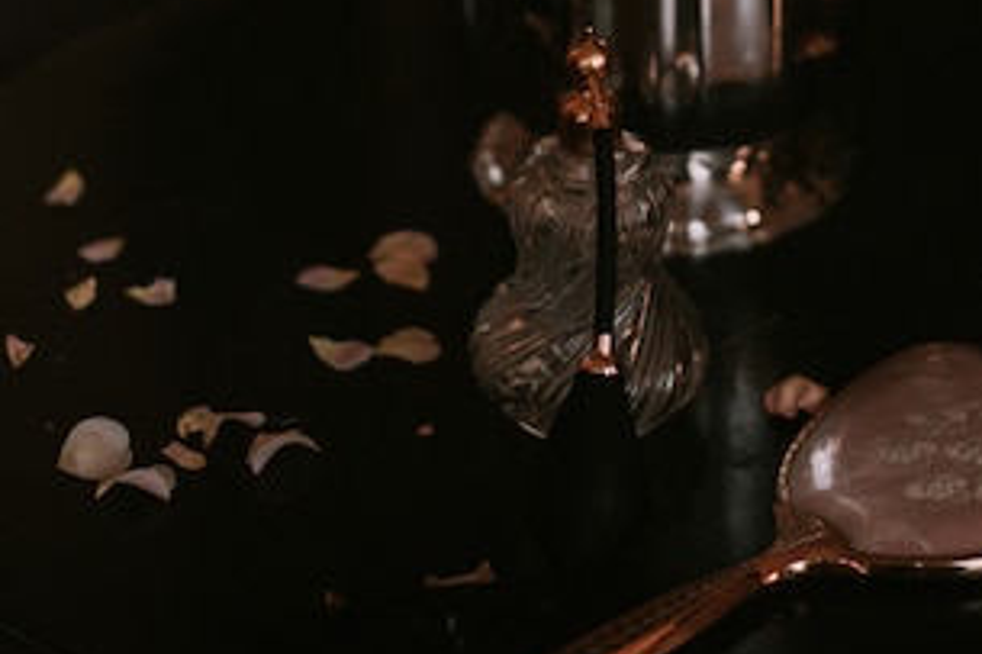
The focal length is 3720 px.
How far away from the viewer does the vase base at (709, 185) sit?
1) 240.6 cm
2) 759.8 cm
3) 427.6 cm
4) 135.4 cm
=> 4
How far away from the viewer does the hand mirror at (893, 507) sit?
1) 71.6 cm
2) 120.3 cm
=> 2
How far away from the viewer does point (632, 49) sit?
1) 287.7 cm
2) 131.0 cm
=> 2
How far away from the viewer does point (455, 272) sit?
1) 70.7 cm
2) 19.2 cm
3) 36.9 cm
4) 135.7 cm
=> 4
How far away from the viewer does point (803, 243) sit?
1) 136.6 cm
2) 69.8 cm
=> 1
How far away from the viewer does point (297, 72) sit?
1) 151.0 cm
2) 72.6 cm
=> 1
